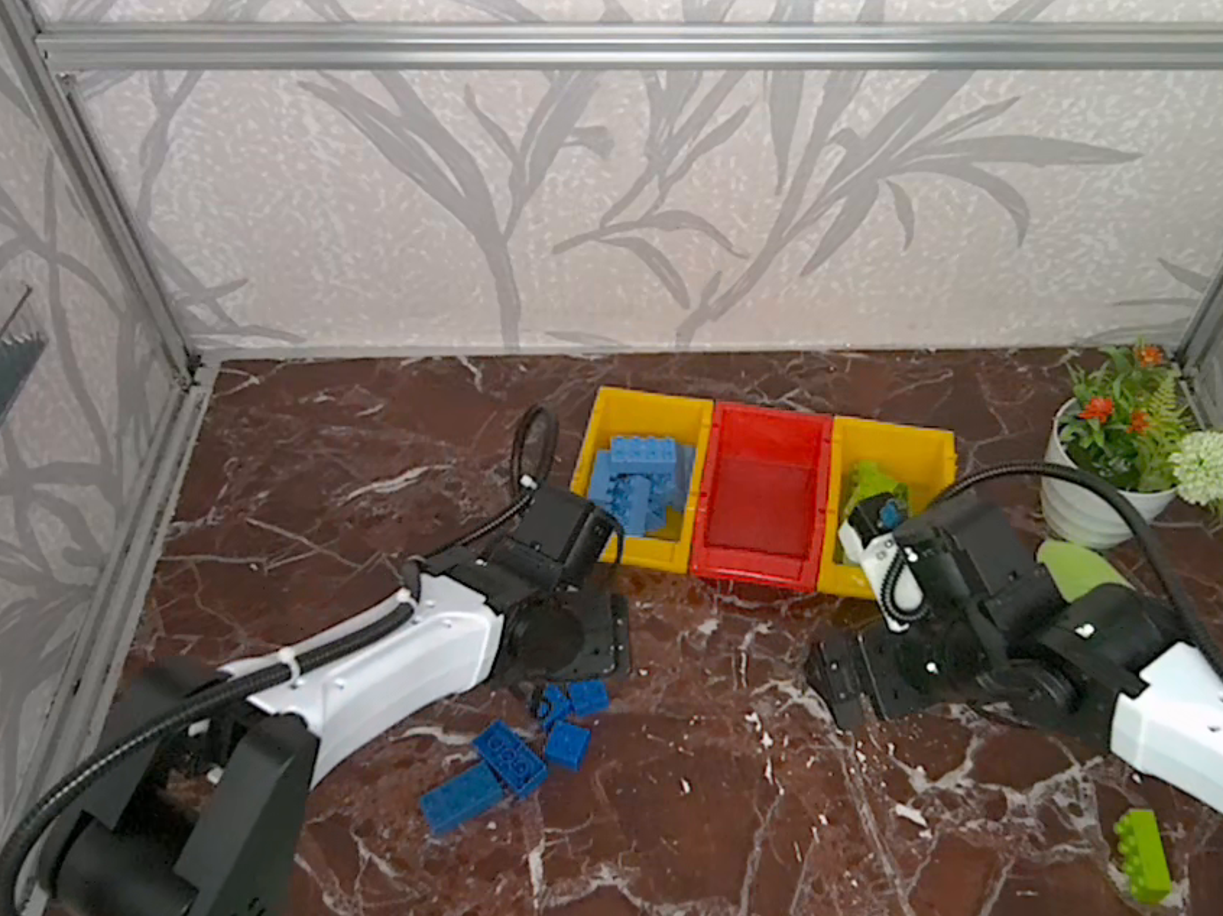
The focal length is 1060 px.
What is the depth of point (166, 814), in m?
0.49
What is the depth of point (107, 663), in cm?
101.0
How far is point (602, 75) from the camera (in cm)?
100.8
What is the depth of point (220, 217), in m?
1.12
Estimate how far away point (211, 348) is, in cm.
125.6
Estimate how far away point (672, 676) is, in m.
0.97
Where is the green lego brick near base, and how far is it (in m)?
(1141, 848), 0.842 m
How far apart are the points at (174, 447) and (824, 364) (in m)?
0.74
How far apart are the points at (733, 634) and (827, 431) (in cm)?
22.5
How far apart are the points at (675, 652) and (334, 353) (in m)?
0.56
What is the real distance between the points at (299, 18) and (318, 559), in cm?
50.8
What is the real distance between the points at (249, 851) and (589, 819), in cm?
47.2
